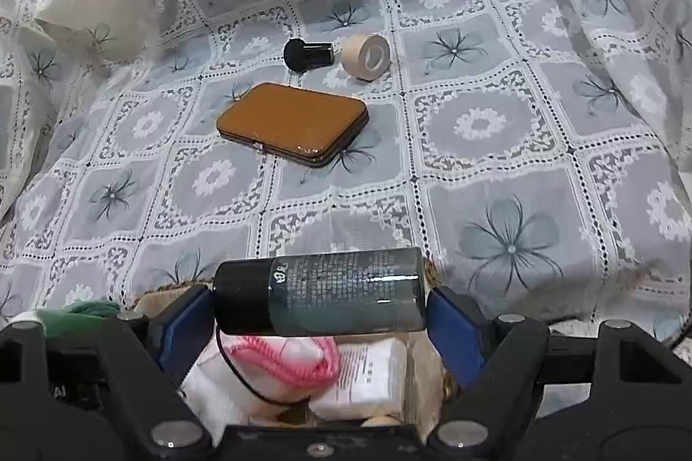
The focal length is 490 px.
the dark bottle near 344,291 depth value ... 13 cm
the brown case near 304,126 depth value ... 43 cm
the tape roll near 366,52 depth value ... 48 cm
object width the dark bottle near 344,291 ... 2 cm
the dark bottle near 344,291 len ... 6 cm
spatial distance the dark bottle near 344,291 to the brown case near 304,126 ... 31 cm
